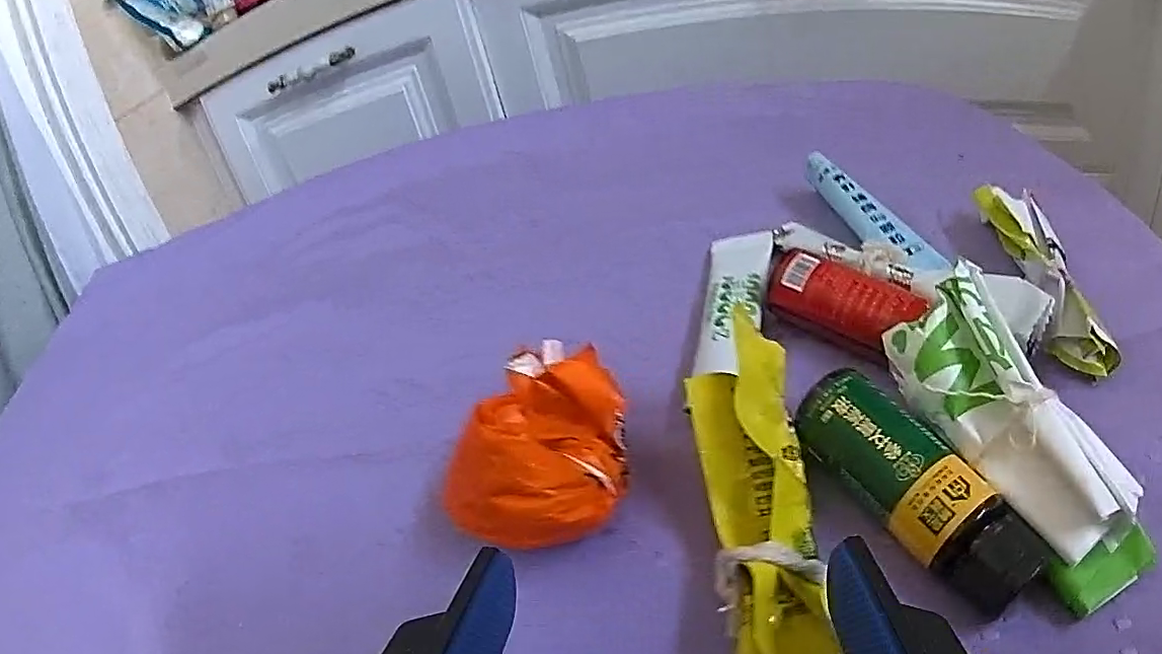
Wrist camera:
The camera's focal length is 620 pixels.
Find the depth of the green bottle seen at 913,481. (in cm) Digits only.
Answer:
12.7
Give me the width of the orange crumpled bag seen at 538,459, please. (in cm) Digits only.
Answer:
4.1
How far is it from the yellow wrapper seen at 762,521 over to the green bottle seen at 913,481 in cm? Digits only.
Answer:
3.4
